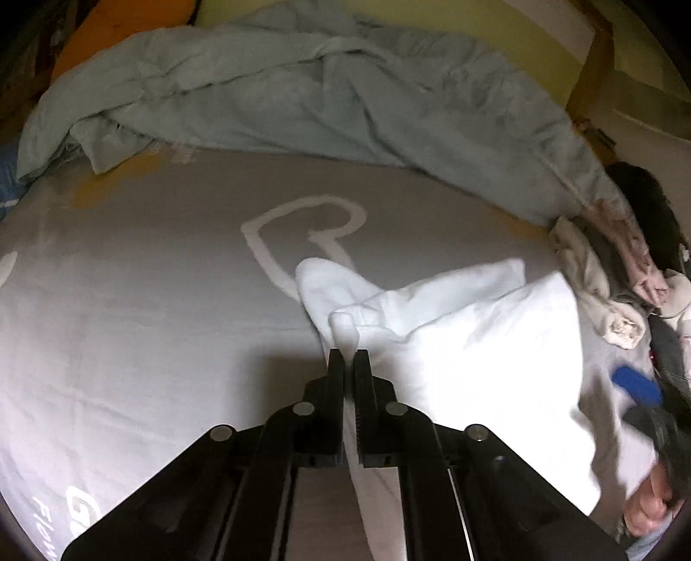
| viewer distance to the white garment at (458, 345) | 14.3 centimetres |
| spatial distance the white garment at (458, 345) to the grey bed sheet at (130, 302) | 22.4 centimetres |
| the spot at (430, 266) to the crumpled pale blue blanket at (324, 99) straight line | 29.8 centimetres |
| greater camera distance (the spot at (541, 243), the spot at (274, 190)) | the spot at (541, 243) |
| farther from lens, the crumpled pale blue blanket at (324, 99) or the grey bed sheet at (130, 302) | the crumpled pale blue blanket |
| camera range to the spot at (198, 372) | 13.7 centimetres |
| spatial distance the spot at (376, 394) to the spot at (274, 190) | 23.0 centimetres |
